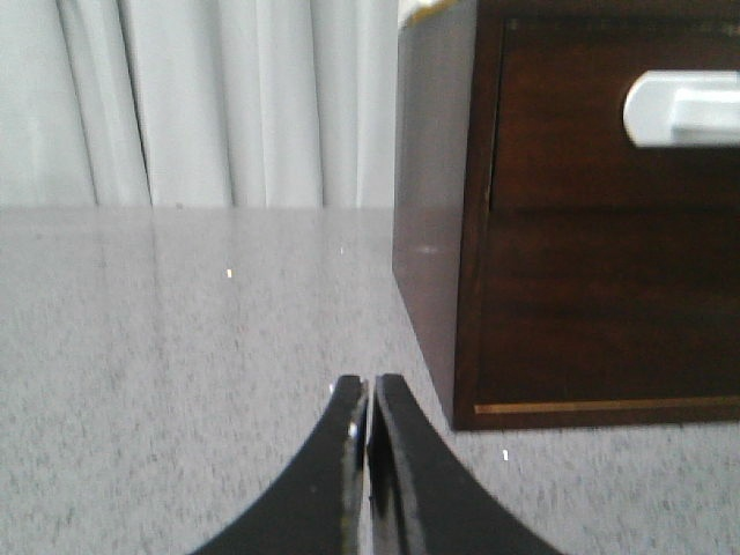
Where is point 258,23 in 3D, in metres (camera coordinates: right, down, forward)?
(-0.134, -0.275, 0.684)

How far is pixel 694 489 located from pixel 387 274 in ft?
1.010

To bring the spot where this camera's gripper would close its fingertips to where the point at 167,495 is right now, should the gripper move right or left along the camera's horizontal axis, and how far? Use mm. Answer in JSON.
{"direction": "left", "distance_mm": 89}

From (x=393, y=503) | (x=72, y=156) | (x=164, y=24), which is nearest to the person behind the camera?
(x=393, y=503)

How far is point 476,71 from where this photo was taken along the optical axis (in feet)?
0.799

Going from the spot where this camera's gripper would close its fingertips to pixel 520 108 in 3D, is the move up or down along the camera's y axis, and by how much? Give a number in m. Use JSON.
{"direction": "up", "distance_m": 0.097}

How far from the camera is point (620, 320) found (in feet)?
0.937

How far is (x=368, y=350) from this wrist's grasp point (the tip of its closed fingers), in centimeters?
26.8

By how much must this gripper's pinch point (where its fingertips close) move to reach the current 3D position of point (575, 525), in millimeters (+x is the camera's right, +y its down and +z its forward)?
(85, 79, 122)

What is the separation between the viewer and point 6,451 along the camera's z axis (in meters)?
0.280

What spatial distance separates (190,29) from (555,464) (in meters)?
0.633

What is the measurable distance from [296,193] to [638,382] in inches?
21.26

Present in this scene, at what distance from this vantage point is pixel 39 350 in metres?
0.381

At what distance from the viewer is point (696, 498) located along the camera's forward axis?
252 millimetres

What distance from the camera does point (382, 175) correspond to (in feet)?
2.474

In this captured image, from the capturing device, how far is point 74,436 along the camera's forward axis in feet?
0.960

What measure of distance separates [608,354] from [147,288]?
36.9cm

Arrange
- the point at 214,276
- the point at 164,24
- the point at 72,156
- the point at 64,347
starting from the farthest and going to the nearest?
the point at 72,156, the point at 164,24, the point at 214,276, the point at 64,347

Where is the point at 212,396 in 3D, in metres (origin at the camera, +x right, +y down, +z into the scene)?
(-0.091, 0.081, 0.328)

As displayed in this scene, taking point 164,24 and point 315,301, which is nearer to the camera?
point 315,301

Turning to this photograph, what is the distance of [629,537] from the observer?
23.2 cm

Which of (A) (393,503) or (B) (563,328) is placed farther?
(B) (563,328)

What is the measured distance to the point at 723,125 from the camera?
230mm

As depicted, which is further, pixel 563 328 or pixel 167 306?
pixel 167 306

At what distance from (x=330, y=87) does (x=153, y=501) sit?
574mm

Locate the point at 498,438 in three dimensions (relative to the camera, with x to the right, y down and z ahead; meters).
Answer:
(0.066, 0.094, 0.293)

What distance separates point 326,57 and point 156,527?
59.8 centimetres
